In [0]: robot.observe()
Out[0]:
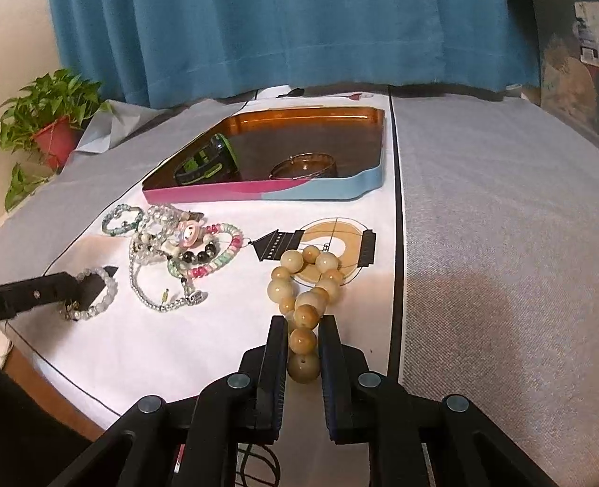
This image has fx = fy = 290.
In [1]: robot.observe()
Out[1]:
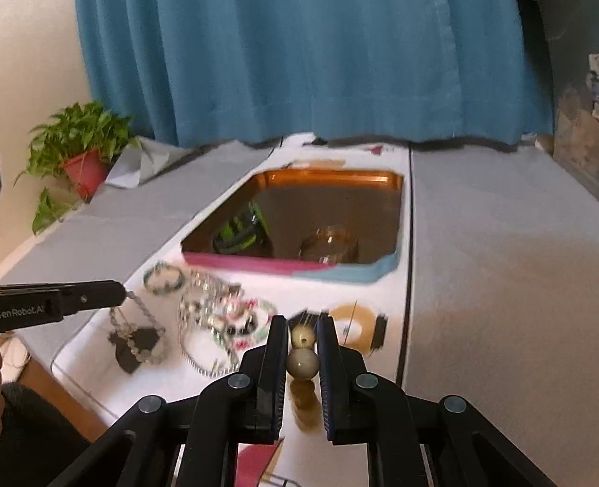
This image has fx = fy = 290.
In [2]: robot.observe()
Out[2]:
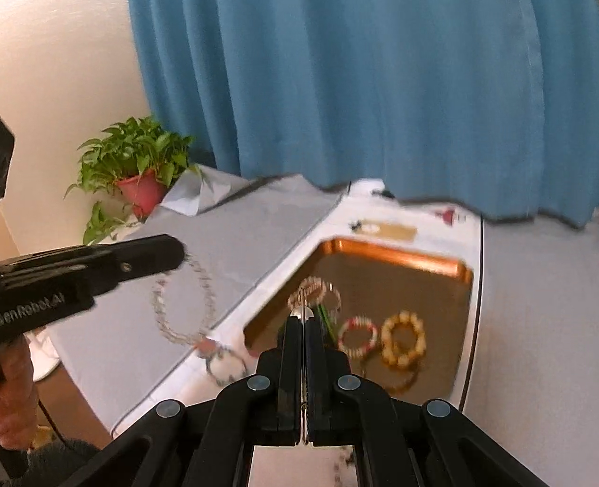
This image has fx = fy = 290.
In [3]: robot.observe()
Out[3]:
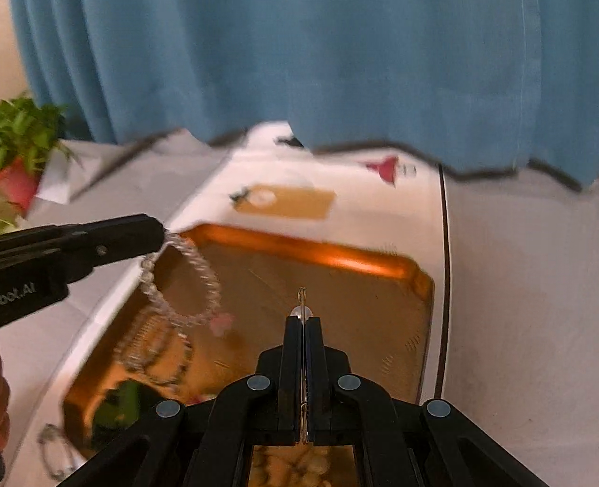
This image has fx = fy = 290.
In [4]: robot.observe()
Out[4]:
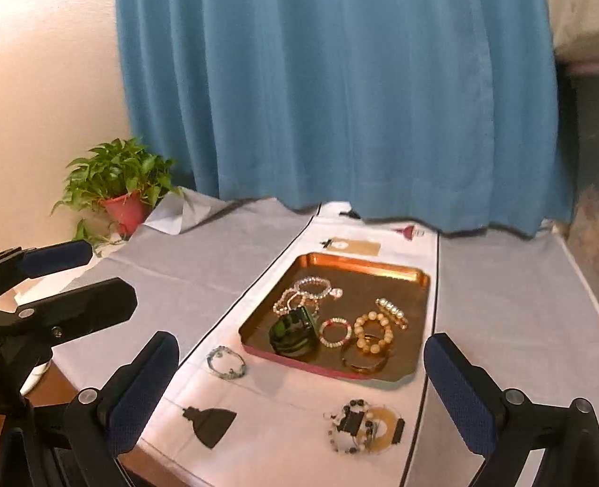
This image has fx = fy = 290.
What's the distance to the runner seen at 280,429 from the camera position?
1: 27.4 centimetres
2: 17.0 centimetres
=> 1
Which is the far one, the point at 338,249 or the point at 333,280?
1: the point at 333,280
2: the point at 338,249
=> 2
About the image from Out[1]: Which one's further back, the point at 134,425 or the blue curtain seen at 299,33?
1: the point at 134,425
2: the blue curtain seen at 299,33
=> 2
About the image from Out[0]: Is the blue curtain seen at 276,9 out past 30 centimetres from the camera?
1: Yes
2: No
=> 1
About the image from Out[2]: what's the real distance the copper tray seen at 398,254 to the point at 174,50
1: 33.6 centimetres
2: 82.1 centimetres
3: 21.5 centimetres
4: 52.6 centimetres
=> 2
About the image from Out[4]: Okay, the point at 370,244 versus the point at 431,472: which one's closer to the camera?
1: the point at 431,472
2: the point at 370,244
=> 1
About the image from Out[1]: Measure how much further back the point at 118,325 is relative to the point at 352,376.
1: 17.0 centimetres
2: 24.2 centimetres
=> 1
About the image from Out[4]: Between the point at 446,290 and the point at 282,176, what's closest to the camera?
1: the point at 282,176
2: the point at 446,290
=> 2
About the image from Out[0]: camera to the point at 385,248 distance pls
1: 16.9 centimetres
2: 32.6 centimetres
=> 1
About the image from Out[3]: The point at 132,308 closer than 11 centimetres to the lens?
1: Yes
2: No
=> 2
